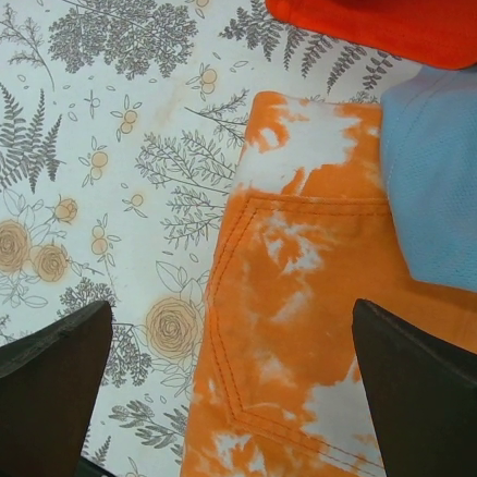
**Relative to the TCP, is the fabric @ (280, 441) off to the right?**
Yes.

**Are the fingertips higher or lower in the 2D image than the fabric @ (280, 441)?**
Higher.

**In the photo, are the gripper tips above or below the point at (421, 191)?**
Below.

